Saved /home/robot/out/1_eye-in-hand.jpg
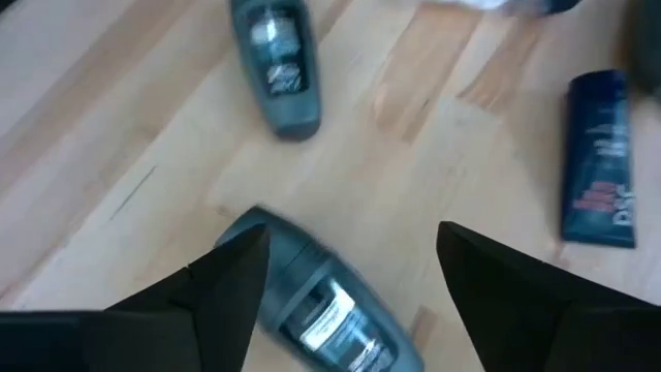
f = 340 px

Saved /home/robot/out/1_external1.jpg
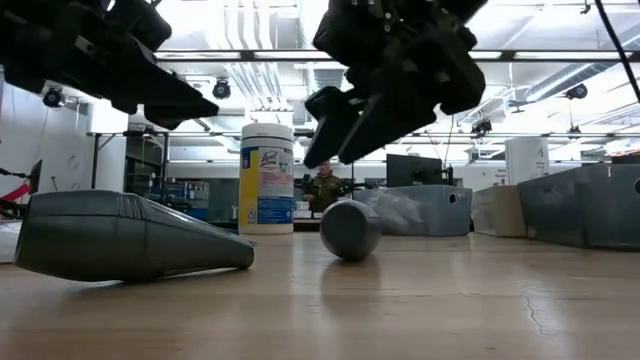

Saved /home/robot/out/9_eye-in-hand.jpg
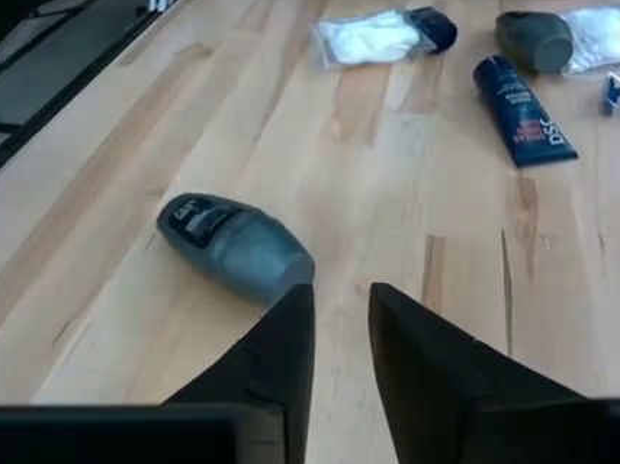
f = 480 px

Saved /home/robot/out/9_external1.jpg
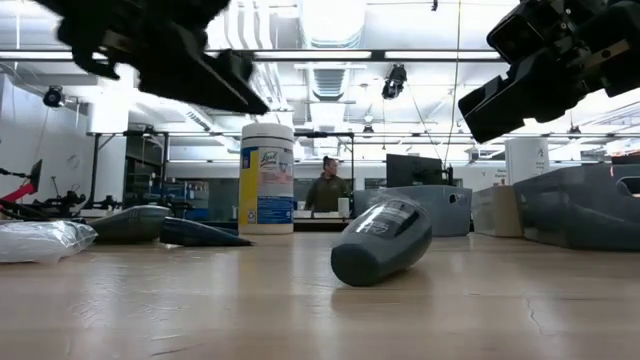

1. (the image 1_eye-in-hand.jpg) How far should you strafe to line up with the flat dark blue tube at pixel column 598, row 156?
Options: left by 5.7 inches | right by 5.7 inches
right by 5.7 inches
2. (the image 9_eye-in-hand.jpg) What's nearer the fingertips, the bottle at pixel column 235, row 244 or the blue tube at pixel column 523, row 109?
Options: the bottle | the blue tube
the bottle
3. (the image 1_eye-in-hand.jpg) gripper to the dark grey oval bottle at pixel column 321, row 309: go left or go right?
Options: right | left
left
